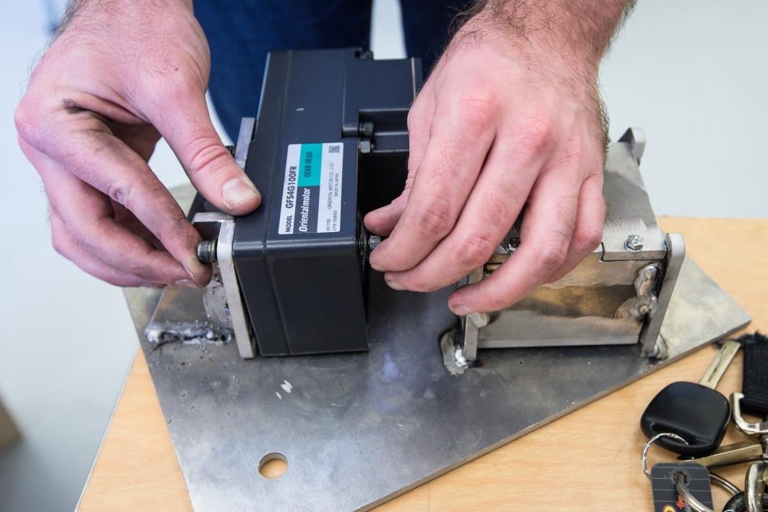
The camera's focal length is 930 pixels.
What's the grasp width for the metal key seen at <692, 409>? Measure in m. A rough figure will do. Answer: 0.04 m
